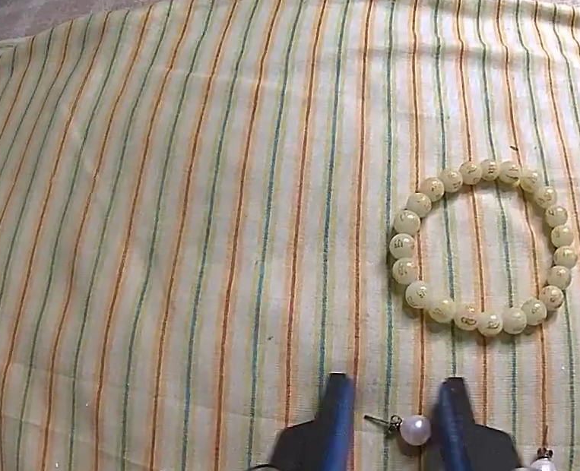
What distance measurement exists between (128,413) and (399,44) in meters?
0.158

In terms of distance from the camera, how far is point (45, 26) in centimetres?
19.6

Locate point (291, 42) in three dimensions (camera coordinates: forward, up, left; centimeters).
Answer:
(17.2, 7.5, 0.2)

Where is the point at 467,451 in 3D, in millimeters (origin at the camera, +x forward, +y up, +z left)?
(80, -42, -33)

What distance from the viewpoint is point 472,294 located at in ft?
0.422

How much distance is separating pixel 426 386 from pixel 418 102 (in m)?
0.097

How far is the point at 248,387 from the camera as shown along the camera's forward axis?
122 millimetres

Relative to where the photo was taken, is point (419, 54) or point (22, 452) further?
point (419, 54)

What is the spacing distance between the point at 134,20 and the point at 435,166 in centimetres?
14.0

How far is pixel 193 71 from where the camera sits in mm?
168

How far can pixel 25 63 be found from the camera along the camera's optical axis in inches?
6.98

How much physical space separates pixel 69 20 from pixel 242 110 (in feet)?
0.388

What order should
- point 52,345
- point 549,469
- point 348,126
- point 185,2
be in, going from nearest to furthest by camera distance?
1. point 549,469
2. point 52,345
3. point 348,126
4. point 185,2

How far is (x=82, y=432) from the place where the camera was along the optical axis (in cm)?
11.9

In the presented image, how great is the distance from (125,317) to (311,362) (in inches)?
2.22

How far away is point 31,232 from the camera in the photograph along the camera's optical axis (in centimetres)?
14.6

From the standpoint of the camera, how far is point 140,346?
0.128 meters

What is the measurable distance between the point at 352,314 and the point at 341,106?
72 millimetres

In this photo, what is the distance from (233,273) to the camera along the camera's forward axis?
0.447 ft

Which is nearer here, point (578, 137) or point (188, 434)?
point (188, 434)

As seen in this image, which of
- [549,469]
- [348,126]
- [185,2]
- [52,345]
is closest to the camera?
[549,469]

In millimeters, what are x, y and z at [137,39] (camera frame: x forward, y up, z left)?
(178, 81, 67)

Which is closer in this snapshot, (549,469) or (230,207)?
(549,469)
